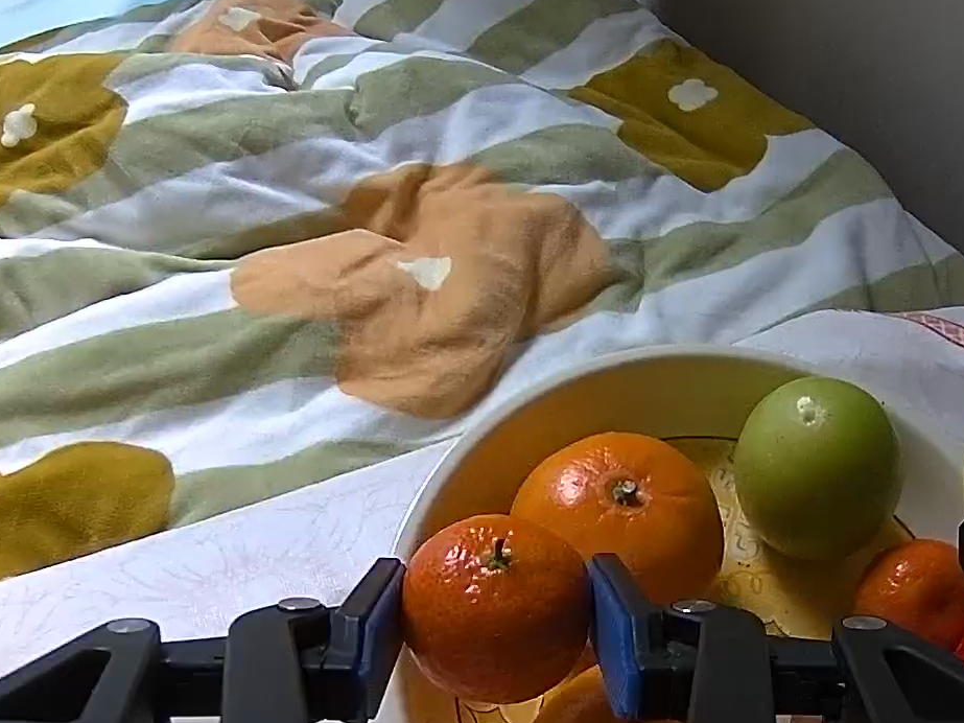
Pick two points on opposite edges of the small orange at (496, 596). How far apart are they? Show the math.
True size ≈ 3.5 cm
Endpoints: (495, 514), (499, 704)
Apparent size = √((499 − 495)² + (704 − 514)²) = 190 px
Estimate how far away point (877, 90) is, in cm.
85.1
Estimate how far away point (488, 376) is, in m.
0.54
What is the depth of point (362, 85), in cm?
69.7
